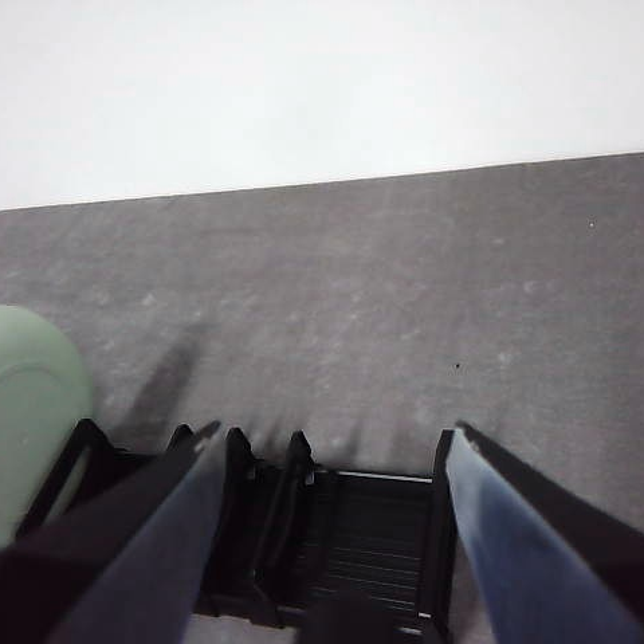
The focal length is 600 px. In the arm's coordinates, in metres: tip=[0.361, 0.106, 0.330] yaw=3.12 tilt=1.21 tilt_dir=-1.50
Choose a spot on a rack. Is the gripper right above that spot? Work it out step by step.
Rack: pixel (357, 535)
Going straight down, the gripper lands: below the image
Offset right in the image ~ -0.055 m
Offset up in the image ~ 0.137 m
Image right, in the arm's axes = (cos(yaw), sin(yaw)) = (cos(3.12), sin(3.12)) = (-1.000, 0.022)
Image up, in the arm's axes = (-sin(yaw), cos(yaw)) = (-0.022, -1.000)
Move = offset right * image right + offset up * image up = -0.055 * (-1.000, 0.022) + 0.137 * (-0.022, -1.000) = (0.052, -0.138) m
New position = tip + move = (0.361, 0.106) + (0.052, -0.138) = (0.413, -0.032) m
Distance to move = sqrt(0.052**2 + (-0.138)**2) = 0.147 m
Lined up (within 0.02 m)? 0.147 >= 0.02, so no
